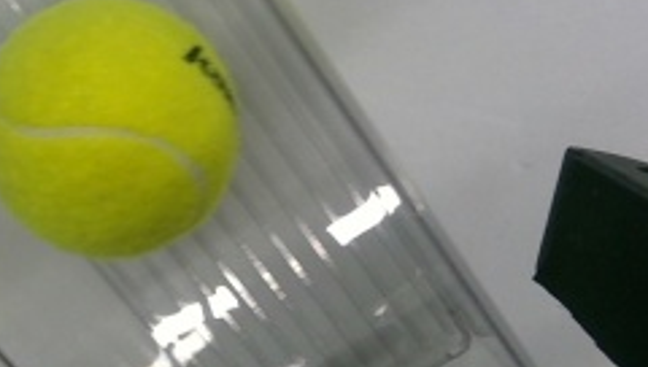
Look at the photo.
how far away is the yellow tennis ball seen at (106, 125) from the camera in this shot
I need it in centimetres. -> around 12.2cm
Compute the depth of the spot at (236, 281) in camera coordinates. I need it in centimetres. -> around 20.3cm
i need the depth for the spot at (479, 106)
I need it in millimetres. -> around 202mm
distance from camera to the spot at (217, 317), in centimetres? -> around 20.5cm
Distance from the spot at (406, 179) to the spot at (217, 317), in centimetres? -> around 8.1cm
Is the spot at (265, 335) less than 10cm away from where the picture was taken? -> no
